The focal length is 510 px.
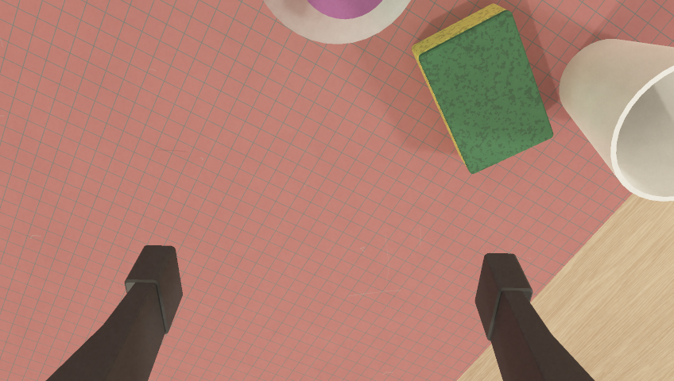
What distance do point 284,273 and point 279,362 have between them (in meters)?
0.105

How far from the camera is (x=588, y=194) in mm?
410

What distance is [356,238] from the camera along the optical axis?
42.2 centimetres

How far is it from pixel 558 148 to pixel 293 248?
0.222 metres

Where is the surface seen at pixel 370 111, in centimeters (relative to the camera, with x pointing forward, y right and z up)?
(37.0, 2.4, 5.7)

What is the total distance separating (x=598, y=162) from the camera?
39.7 cm

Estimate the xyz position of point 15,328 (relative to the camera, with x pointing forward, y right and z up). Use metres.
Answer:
(0.452, -0.284, -0.122)

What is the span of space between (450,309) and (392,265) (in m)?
0.075

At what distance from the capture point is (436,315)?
465 millimetres

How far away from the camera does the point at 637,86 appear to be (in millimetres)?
270

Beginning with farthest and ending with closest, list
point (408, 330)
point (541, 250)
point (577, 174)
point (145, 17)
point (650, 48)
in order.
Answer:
point (408, 330), point (541, 250), point (577, 174), point (145, 17), point (650, 48)

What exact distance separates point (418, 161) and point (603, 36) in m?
0.152

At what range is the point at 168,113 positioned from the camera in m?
0.364

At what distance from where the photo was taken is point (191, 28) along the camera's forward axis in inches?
13.30

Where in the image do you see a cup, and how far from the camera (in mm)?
[608, 99], 291 mm

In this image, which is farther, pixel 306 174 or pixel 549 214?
pixel 549 214

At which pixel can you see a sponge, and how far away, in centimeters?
[484,87], 33.1 centimeters

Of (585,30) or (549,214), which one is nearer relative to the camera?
(585,30)

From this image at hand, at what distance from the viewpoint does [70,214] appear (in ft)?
1.313
